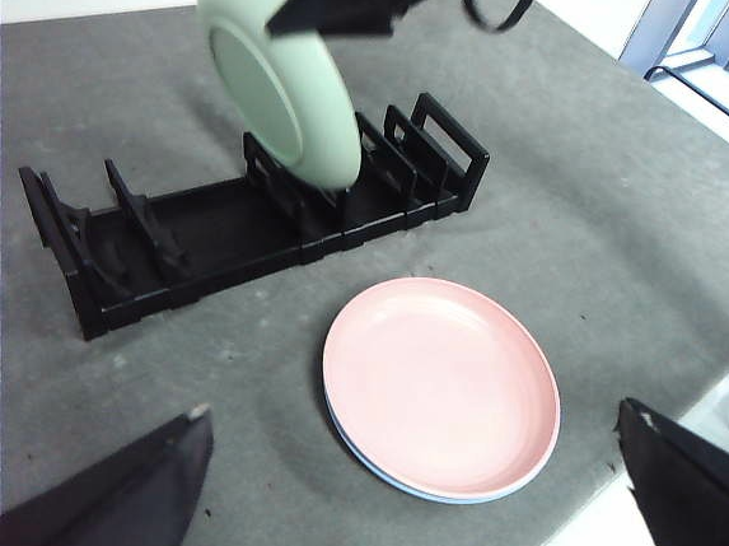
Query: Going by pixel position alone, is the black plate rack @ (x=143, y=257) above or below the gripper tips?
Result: above
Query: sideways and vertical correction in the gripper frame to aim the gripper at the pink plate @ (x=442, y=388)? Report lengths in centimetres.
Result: right: 2.0 centimetres, down: 18.5 centimetres
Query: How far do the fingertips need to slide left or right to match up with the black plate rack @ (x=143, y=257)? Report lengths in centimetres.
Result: left: 23.8 centimetres
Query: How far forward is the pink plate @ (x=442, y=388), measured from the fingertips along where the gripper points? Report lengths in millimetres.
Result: 319 millimetres
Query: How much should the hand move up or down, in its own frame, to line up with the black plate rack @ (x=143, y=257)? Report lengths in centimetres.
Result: down: 8.6 centimetres
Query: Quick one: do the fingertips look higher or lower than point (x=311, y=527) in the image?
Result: higher
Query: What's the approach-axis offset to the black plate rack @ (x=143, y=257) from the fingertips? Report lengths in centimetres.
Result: 37.2 centimetres
